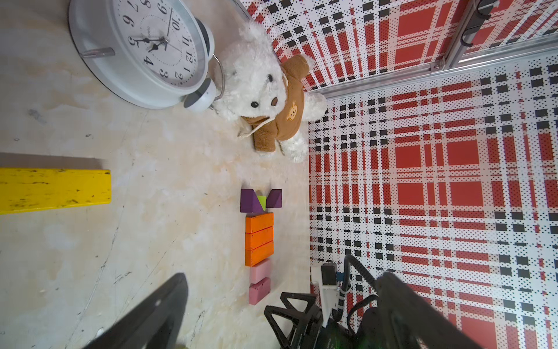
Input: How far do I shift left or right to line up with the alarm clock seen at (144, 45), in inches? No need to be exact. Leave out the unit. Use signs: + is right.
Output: -5
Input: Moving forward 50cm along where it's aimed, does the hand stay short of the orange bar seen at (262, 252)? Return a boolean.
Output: false
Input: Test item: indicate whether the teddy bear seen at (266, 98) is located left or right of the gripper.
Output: left
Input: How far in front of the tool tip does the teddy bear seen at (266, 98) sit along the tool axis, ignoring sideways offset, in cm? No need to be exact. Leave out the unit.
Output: 26
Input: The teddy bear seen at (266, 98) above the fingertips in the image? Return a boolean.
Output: true
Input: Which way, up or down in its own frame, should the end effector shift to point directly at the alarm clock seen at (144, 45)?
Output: up
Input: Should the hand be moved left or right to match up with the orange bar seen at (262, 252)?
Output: left
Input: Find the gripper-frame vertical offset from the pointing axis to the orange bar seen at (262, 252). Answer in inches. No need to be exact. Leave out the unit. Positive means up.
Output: -9
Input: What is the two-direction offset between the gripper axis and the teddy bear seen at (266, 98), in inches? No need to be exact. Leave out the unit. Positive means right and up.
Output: -1, 2
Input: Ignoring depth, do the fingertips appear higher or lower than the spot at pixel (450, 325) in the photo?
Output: higher
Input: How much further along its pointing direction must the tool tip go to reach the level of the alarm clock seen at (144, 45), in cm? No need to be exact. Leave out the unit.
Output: 15
